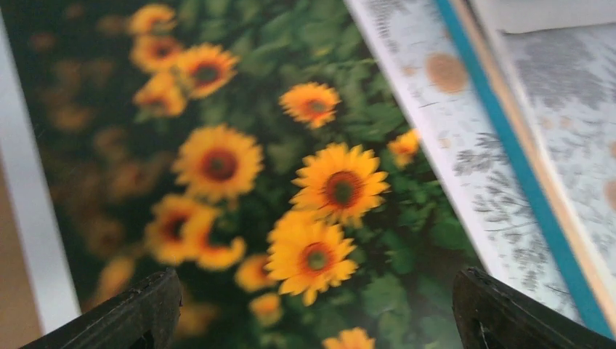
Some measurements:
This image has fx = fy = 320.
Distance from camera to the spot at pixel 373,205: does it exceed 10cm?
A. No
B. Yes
B
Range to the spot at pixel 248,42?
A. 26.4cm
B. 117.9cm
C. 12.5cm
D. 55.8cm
A
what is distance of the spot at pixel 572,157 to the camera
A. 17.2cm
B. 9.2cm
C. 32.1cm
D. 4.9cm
C
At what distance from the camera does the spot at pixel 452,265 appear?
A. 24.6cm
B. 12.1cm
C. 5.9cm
A
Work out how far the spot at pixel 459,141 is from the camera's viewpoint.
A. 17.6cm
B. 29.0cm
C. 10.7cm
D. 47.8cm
B
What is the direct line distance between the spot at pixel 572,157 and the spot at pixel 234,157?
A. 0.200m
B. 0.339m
B
